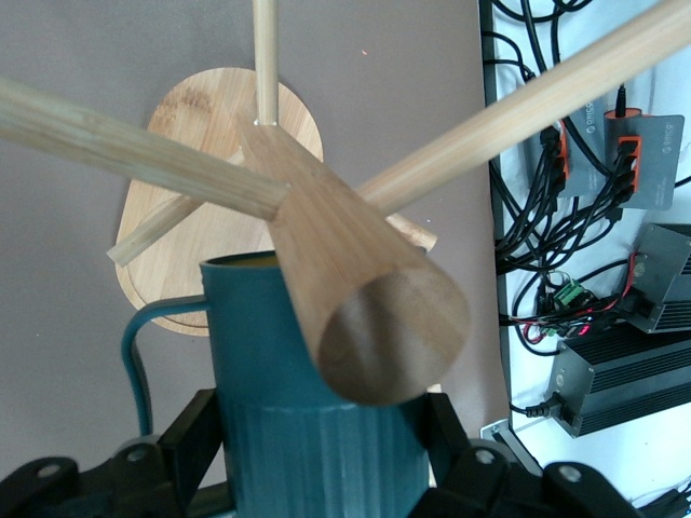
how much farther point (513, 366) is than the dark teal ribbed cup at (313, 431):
41.1 cm
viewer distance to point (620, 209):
44.4 cm
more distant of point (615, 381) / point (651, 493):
Point (651, 493)
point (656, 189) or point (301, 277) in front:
Point (301, 277)
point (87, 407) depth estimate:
37.4 cm
